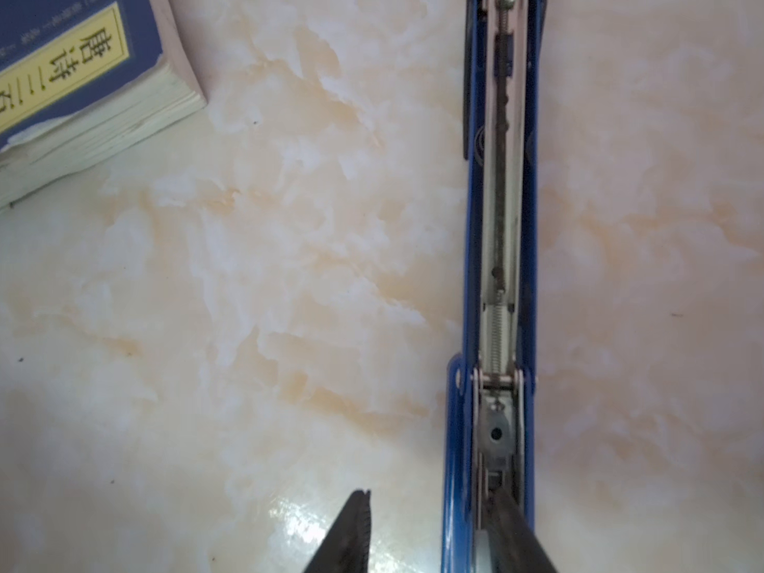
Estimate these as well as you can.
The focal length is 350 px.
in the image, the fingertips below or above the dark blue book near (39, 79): Below.
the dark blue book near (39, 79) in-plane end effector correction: 15.9 cm to the left, 10.3 cm up.
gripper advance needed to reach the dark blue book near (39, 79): 11.0 cm.
